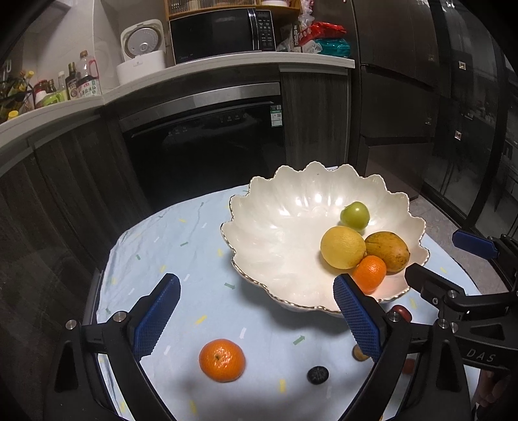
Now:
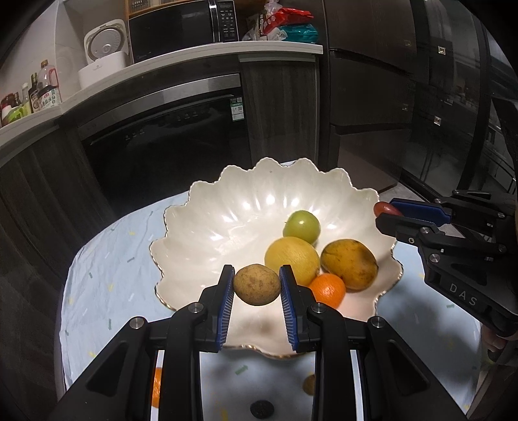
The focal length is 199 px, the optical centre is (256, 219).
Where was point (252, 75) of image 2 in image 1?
[291, 85]
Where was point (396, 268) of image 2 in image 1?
[423, 253]
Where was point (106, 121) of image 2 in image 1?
[149, 116]
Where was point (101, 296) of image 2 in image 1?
[151, 277]
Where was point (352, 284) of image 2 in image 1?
[390, 266]
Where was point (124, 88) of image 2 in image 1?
[169, 86]
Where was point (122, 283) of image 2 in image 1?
[176, 265]
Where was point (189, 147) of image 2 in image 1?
[229, 148]
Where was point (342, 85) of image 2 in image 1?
[372, 99]
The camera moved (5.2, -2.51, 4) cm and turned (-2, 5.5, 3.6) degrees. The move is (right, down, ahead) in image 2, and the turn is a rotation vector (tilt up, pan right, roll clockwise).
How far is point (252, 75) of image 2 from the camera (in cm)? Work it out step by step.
Same point in image 1: (291, 85)
Lens distortion: too large to triangulate
Depth ≈ 55.7 cm
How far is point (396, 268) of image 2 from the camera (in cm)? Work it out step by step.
Same point in image 1: (423, 253)
Lens distortion: too large to triangulate
Depth ≈ 15.2 cm
